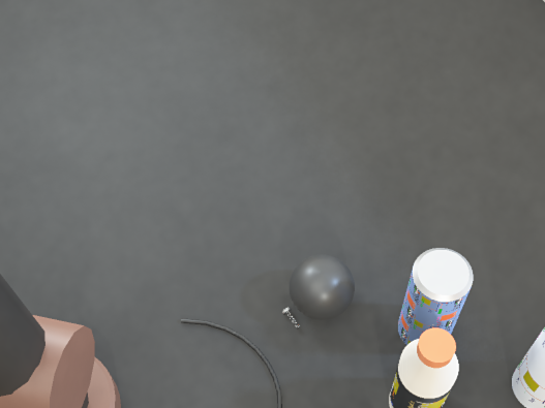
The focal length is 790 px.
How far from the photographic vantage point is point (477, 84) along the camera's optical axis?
97.6cm

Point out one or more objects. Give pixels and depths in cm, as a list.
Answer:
- bottle (424, 378): 66.2 cm
- can (434, 293): 68.8 cm

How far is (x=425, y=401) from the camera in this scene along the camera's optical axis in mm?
691

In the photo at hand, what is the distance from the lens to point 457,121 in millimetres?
948

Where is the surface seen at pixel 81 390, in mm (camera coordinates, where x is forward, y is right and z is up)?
(678, -165, -161)

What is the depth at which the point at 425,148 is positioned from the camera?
3.049 ft

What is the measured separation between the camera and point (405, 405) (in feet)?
2.361

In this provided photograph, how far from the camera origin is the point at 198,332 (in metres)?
0.820

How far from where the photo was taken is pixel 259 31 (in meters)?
1.033

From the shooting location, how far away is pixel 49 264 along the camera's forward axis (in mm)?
867
